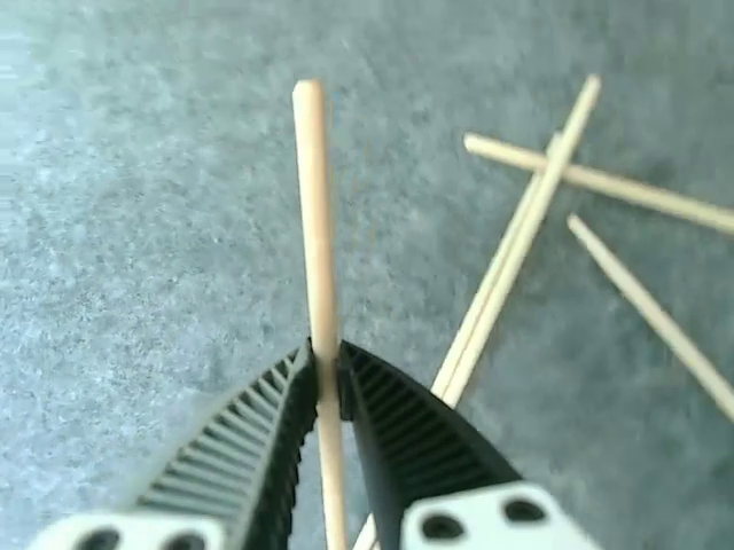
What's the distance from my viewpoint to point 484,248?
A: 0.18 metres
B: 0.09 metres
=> A
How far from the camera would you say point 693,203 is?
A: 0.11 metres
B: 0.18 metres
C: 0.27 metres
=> B
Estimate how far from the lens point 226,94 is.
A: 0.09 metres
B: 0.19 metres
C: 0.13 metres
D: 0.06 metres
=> B
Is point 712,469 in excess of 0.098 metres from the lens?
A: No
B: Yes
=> B
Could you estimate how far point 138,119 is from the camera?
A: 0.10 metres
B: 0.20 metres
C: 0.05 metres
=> B
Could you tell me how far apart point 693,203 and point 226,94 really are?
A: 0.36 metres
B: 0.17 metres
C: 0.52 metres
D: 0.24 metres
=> B
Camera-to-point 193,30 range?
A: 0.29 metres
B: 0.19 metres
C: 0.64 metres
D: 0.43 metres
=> B
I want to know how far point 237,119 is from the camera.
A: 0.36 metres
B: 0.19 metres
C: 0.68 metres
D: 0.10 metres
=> B
